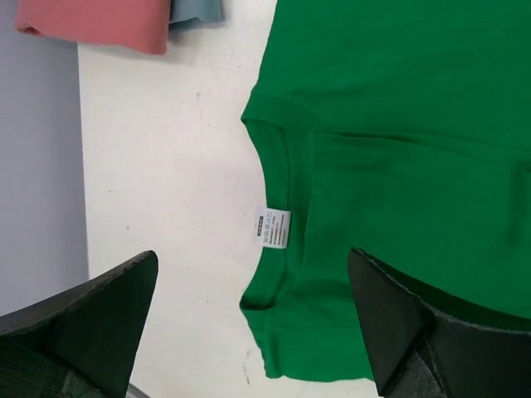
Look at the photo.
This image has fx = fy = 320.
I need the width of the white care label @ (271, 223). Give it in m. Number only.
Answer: 0.027
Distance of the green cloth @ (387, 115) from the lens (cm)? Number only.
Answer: 21.4
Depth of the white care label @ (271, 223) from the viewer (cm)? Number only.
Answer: 25.3
